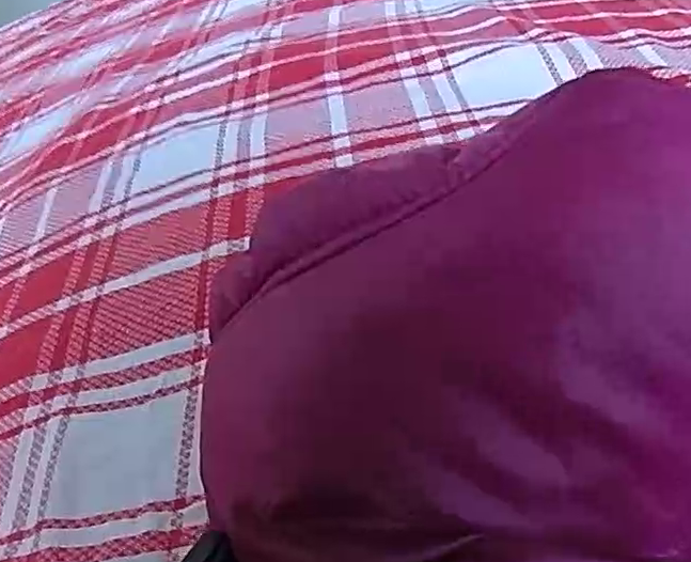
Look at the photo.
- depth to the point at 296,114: 32.1 cm
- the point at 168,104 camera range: 38.3 cm
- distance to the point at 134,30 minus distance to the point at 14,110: 8.4 cm
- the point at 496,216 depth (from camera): 8.9 cm
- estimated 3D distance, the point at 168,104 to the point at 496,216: 33.6 cm
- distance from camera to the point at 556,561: 8.4 cm
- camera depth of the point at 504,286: 8.6 cm
